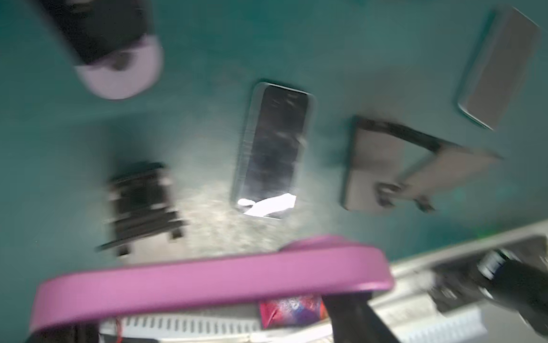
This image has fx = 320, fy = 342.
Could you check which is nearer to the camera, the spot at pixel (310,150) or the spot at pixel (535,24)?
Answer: The spot at pixel (310,150).
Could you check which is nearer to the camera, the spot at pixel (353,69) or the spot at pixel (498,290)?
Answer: The spot at pixel (353,69).
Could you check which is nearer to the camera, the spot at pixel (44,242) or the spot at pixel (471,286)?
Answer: The spot at pixel (44,242).
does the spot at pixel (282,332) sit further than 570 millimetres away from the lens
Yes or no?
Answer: No.
